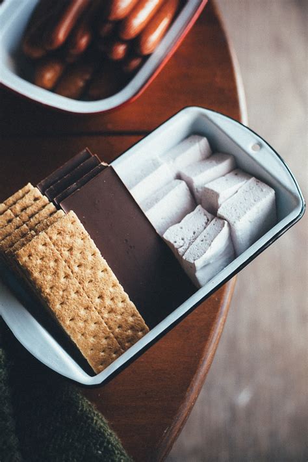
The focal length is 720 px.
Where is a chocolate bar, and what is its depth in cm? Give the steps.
Position in the image: (130, 245)
Edge pixels: (88, 182), (173, 309)
Span in the image = √((173 − 88)² + (309 − 182)²) = 153 px
True span ≈ 12.6 cm
Distance = focal length × true span / span in the image = 720 × 12.6 / 153 = 59.3 cm
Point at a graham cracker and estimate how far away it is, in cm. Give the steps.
Position in the image: (67, 301)
Edge pixels: (28, 243), (109, 362)
Span in the image = √((109 − 28)² + (362 − 243)²) = 144 px
True span ≈ 11.3 cm
Distance = focal length × true span / span in the image = 720 × 11.3 / 144 = 56.5 cm
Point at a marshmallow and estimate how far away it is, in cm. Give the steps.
Position in the image: (249, 213)
Edge pixels: (236, 254), (261, 181)
Span in the image = √((261 − 236)² + (254 − 181)²) = 77 px
True span ≈ 6.4 cm
Distance = focal length × true span / span in the image = 720 × 6.4 / 77 = 59.8 cm
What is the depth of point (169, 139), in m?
0.635
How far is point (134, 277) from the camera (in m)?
0.599
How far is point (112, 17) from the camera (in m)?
0.641
